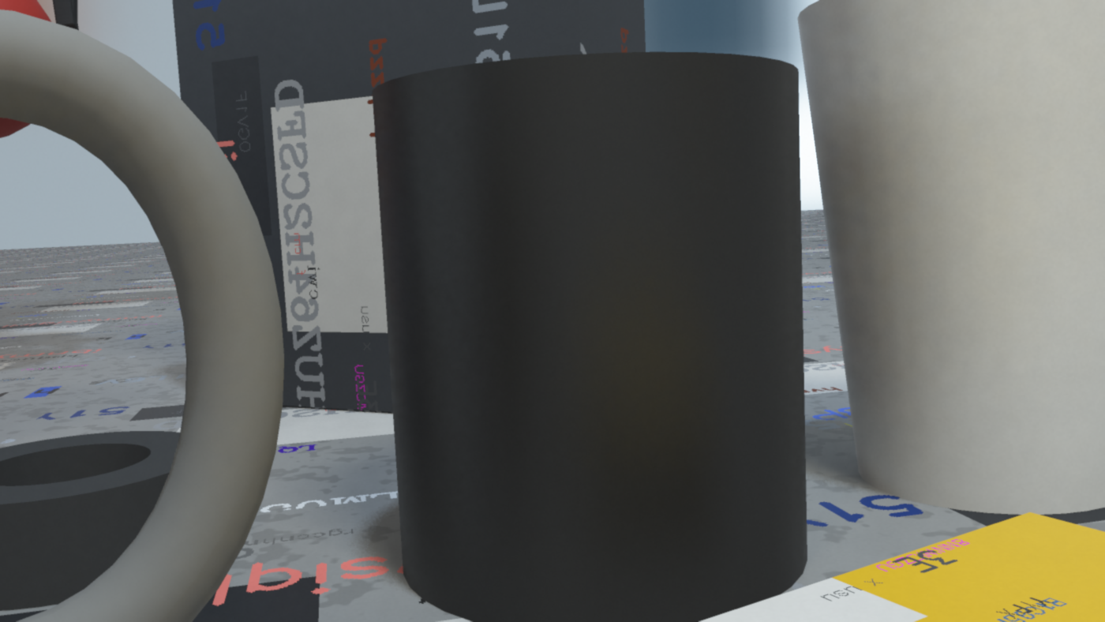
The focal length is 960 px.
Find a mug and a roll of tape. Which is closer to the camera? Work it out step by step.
Mug: at (596, 334), depth ~ 14.1 cm
Roll of tape: at (74, 514), depth ~ 16.9 cm
Comparison: 14.1 < 16.9
Closer: mug
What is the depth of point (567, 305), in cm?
14.1
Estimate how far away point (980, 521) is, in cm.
18.9
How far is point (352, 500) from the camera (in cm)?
22.3
